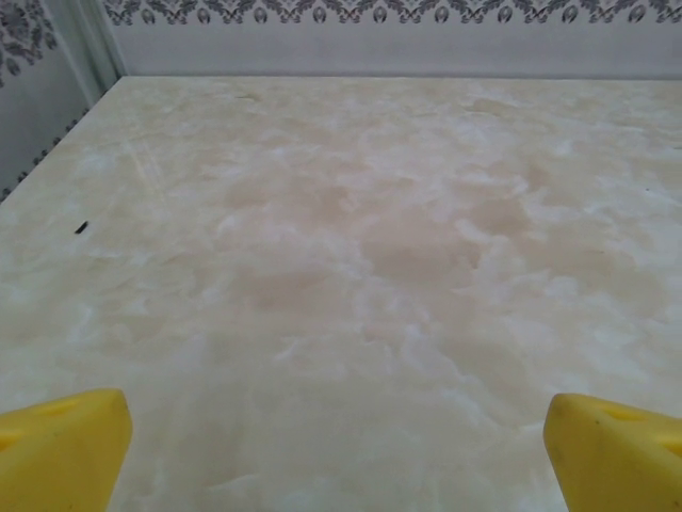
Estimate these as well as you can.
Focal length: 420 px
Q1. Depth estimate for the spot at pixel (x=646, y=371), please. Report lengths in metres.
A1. 0.19

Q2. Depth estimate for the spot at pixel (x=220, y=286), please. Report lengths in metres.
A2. 0.24

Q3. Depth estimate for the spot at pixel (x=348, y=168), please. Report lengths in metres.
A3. 0.31

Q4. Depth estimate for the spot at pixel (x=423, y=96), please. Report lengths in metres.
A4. 0.38

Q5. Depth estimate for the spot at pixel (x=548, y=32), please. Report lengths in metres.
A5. 0.40

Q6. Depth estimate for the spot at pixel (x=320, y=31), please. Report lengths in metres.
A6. 0.42

